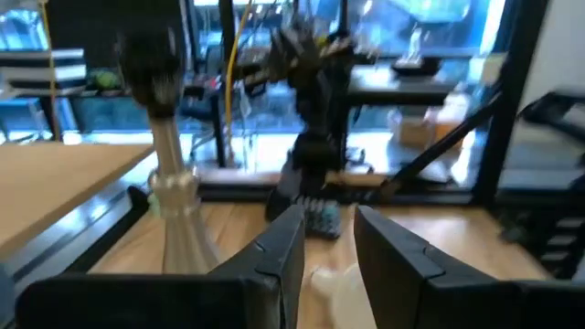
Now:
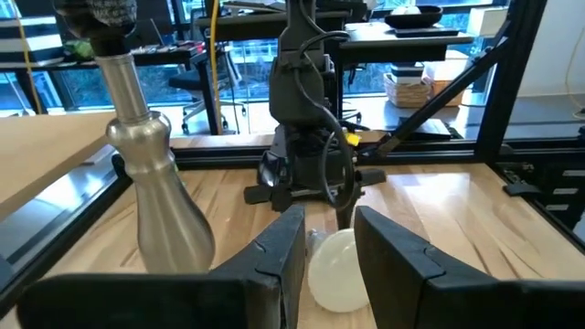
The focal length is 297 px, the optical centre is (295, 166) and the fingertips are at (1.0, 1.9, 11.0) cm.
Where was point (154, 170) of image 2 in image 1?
[183, 214]
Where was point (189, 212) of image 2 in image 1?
[207, 248]
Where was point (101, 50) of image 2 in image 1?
[153, 114]
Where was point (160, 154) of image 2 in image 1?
[190, 202]
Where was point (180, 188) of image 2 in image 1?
[202, 228]
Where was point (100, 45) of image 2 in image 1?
[152, 110]
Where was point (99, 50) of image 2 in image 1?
[151, 114]
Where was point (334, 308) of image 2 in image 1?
out of view
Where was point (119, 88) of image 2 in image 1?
[163, 144]
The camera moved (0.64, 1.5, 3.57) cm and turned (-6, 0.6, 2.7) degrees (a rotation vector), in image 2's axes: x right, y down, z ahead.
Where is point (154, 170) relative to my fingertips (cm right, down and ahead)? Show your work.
Match in image 1: (183, 214)
Lens distortion: small
Corrected for the turn = (183, 214) rotated by (6, -0.6, -2.7) degrees = (182, 188)
Shift in x = 182 − 154 = 28 px
Pixels from centre = 182 − 295 = -113 px
Depth = (focal length × move right − pixels from centre × move ahead) ÷ shift = (297 × 0.64 − (-113) × 3.57) ÷ 28 = (190.08 − (-403.41)) ÷ 28 = 593.49 ÷ 28 = 21.2 cm
Right of the camera = (x − centre x) × depth ÷ focal length = (154 − 295) × 21.2 ÷ 297 = -10.1 cm
Down from the camera = (y − centre y) × depth ÷ focal length = (170 − 166) × 21.2 ÷ 297 = 0.3 cm
From the fingertips = (right, down, depth) − fingertips = (-10.1, 0.3, 21.2) − (1.0, 1.9, 11.0) = (-11.1, -1.6, 10.2) cm
Is that point where the fingertips would close? no
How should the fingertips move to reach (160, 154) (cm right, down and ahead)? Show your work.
Match in image 1: (190, 202)
Lens distortion: small
Corrected for the turn = (190, 202) rotated by (6, -0.6, -2.7) degrees = (188, 176)
Shift in x = 188 − 160 = 28 px
Pixels from centre = 188 − 295 = -107 px
Depth = (focal length × move right − pixels from centre × move ahead) ÷ shift = (297 × 0.64 − (-107) × 3.57) ÷ 28 = (190.08 − (-381.99)) ÷ 28 = 572.07 ÷ 28 = 20.4 cm
Right of the camera = (x − centre x) × depth ÷ focal length = (160 − 295) × 20.4 ÷ 297 = -9.3 cm
Down from the camera = (y − centre y) × depth ÷ focal length = (154 − 166) × 20.4 ÷ 297 = -0.8 cm
From the fingertips = (right, down, depth) − fingertips = (-9.3, -0.8, 20.4) − (1.0, 1.9, 11.0) = (-10.3, -2.7, 9.4) cm
Is that point where the fingertips would close? no
